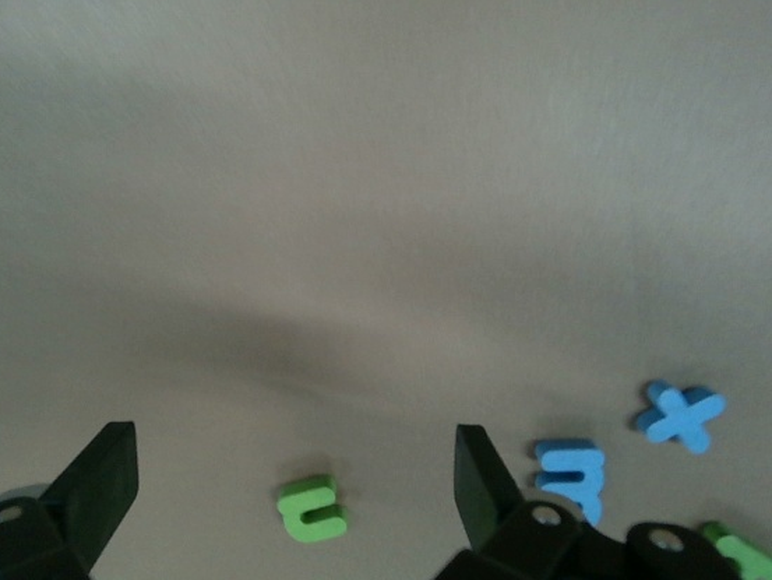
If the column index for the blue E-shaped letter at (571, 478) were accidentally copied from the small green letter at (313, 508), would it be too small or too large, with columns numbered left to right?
too small
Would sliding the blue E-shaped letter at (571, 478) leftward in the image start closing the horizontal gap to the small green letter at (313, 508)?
yes
